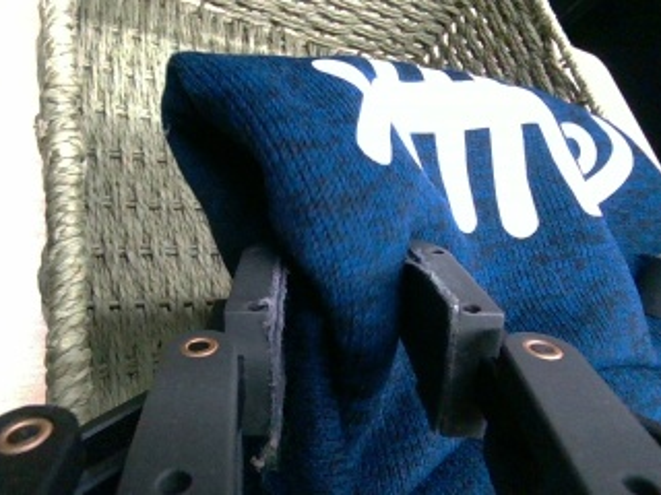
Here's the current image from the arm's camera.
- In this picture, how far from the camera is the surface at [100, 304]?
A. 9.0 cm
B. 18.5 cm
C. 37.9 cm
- B. 18.5 cm
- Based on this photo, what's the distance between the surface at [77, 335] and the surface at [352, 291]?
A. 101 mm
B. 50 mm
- B. 50 mm
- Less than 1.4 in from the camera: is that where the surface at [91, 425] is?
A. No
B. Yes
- A. No
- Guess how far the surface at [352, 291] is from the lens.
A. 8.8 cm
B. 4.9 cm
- A. 8.8 cm
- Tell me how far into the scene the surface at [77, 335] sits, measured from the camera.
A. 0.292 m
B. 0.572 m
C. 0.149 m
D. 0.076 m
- D. 0.076 m
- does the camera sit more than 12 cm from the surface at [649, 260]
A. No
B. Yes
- B. Yes
